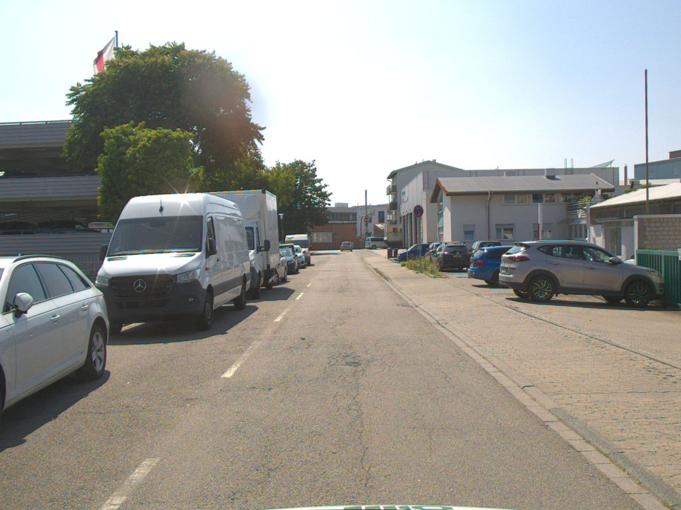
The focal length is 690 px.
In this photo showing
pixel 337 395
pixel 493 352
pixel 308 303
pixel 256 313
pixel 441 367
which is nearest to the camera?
pixel 337 395

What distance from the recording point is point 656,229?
20.8 metres

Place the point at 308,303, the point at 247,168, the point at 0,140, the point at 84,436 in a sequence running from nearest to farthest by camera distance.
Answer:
1. the point at 84,436
2. the point at 308,303
3. the point at 0,140
4. the point at 247,168

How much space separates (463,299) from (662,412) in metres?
13.2

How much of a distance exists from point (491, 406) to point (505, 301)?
37.7 ft

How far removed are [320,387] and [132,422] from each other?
217 cm

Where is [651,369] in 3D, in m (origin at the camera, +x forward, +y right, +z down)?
(8.49, 3.89, 1.36)

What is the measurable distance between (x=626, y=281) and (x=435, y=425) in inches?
548

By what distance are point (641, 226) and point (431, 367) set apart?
14.3m

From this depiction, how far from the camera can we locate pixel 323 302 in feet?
64.0

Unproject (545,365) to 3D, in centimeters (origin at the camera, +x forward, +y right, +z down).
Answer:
(898, 270, 138)

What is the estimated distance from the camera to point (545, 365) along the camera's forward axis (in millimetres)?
9008

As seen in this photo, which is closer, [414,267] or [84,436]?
[84,436]

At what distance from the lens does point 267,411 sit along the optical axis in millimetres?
7026

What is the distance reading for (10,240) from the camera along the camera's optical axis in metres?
40.9

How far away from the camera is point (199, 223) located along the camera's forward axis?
13596 mm

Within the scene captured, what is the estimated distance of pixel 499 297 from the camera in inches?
778

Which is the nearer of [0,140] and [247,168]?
[0,140]

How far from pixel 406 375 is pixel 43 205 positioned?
41520 millimetres

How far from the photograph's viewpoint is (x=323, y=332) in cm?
1294

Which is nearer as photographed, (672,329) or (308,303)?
(672,329)

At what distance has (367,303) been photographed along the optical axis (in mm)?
19279

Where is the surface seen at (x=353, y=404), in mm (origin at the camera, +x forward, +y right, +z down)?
(7175, 137, 1485)
